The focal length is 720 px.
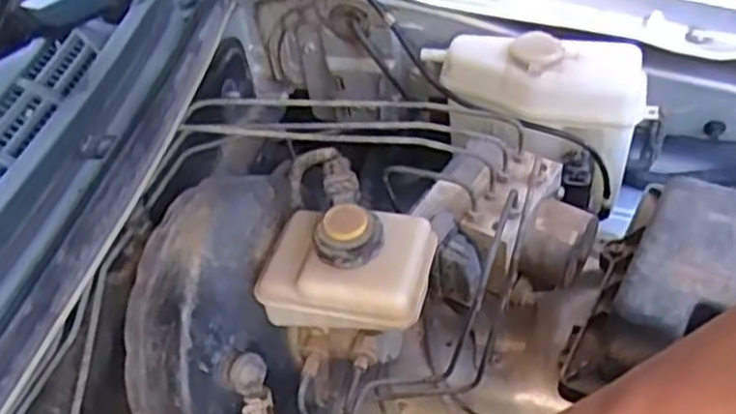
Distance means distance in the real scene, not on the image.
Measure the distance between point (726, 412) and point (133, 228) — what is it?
1.391 feet

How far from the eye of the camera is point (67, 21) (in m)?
0.56

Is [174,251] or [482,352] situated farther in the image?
[482,352]

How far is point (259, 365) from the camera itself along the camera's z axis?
513 mm

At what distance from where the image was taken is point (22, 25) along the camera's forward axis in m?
0.51

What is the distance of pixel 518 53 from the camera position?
24.22 inches

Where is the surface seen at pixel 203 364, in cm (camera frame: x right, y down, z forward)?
(-11.6, 11.0, 50.8)

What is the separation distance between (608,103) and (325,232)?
10.86 inches

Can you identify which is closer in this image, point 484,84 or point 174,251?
point 174,251

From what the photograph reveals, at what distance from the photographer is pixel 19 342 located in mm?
356

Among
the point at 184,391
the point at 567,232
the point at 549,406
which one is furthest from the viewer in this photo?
the point at 549,406

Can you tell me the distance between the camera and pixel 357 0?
0.69 m

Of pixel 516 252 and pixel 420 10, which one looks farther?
pixel 420 10

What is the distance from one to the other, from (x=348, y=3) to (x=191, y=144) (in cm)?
20.5

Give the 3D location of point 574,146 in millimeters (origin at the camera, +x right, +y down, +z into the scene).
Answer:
(182, -53, 635)

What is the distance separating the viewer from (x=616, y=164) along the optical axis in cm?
63.8

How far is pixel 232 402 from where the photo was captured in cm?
52.5

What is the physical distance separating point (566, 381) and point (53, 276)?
347mm

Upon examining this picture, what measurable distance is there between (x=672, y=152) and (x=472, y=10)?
0.26 m

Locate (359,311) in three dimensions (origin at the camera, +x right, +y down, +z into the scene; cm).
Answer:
(-0.5, 7.0, 48.2)

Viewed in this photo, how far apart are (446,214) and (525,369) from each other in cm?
18.3

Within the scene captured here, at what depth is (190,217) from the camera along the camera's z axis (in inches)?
21.33

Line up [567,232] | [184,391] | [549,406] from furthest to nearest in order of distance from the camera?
1. [549,406]
2. [567,232]
3. [184,391]
